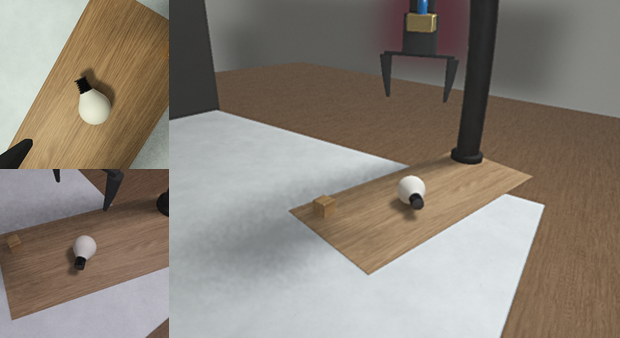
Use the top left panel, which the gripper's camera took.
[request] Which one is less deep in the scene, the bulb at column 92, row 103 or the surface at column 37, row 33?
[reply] bulb at column 92, row 103
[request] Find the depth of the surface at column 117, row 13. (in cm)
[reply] 32.5
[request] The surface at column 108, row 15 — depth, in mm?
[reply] 326
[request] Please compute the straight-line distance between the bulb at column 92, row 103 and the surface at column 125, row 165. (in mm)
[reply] 165
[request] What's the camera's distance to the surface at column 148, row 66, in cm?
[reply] 33.1
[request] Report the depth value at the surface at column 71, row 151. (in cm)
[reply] 35.5
